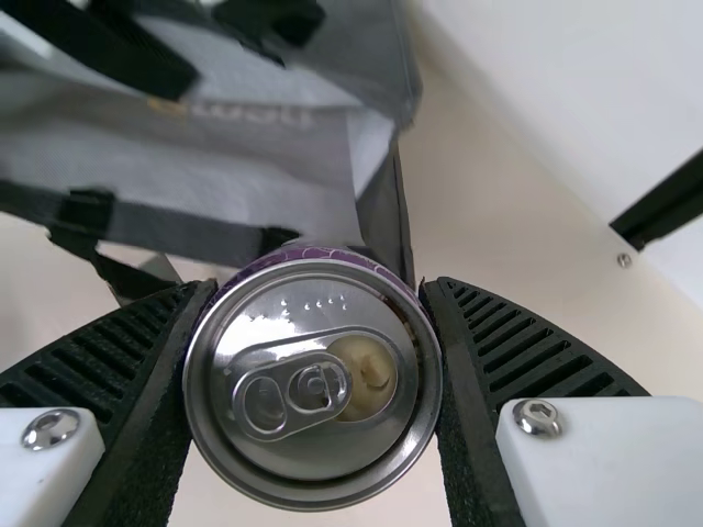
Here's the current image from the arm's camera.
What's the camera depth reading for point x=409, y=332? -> 95 millimetres
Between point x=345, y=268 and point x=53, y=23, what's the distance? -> 199 millimetres
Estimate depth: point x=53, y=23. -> 193 millimetres
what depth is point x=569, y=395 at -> 73 millimetres
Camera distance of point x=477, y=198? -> 450 millimetres
